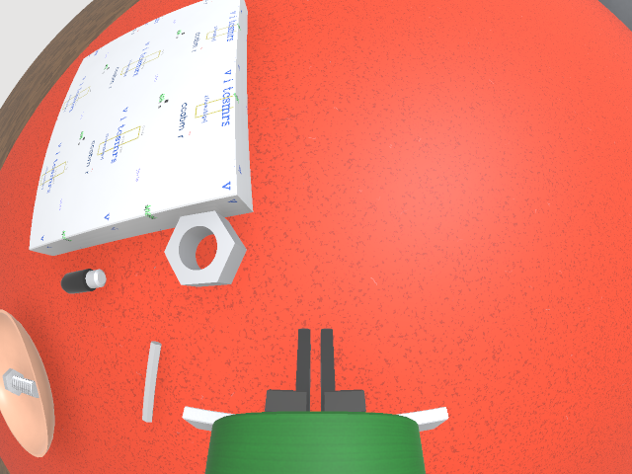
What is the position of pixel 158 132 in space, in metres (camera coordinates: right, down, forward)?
(-0.100, -0.066, 0.146)

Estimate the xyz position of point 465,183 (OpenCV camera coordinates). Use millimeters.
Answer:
(96, -35, 157)

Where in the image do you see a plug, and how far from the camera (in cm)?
(83, 280), 14.4 cm

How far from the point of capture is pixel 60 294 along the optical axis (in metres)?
0.160

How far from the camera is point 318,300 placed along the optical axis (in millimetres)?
148

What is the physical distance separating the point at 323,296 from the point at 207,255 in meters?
0.074

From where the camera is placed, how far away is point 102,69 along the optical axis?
17.5cm

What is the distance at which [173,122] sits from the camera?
146mm

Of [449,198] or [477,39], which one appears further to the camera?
[477,39]

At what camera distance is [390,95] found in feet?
0.573

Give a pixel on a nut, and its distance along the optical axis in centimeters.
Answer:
(190, 242), 15.0 centimeters

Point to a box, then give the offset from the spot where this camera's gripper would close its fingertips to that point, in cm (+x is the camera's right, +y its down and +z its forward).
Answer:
(150,132), offset (-10.7, -11.7, 1.5)

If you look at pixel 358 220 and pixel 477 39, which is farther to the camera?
pixel 477 39

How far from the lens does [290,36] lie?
0.644 ft

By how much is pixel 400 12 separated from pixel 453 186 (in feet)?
0.641

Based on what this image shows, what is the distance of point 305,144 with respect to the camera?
169 mm

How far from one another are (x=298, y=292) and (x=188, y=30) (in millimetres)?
233

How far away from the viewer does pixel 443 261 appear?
0.484 feet

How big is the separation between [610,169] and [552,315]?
0.176 meters

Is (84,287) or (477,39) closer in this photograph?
(84,287)
